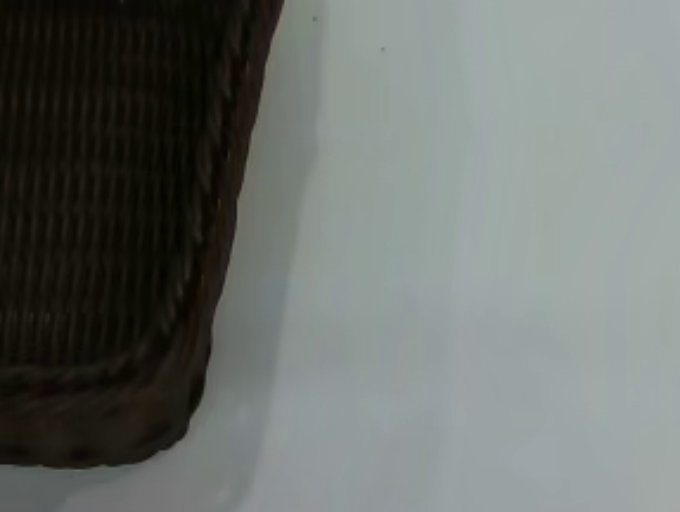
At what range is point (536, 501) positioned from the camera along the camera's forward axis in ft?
1.627

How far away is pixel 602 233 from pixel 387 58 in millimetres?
122

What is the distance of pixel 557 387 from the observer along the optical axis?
0.520m

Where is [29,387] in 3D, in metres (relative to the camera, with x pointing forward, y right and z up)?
(0.442, -0.094, -0.040)

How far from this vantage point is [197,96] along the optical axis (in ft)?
1.962

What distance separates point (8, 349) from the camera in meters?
0.534

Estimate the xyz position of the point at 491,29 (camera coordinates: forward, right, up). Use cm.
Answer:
(61.4, 6.5, 9.7)

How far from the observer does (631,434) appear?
1.668 feet

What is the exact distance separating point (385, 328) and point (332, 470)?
2.36 inches

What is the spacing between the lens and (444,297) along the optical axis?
1.776 feet

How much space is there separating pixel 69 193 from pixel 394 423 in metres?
0.162

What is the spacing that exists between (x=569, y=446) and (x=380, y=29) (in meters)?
0.207

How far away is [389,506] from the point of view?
0.496 metres

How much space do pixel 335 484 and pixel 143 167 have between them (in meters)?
0.159

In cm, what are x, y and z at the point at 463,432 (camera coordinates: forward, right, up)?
(51.0, 4.4, -6.3)

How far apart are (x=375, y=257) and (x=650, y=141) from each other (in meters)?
0.125

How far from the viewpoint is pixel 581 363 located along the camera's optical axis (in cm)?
52.4

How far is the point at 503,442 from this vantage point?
0.508 meters
